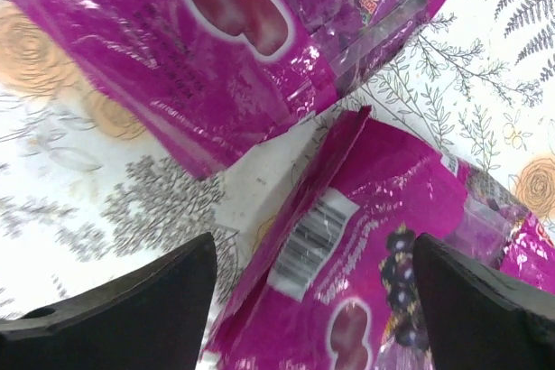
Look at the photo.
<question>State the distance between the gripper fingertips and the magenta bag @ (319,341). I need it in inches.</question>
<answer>2 inches</answer>
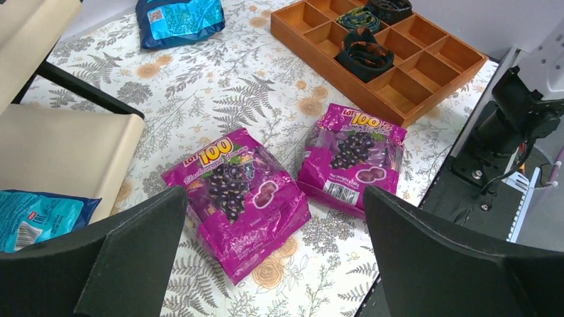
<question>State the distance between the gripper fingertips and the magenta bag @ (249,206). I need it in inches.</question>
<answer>9 inches</answer>
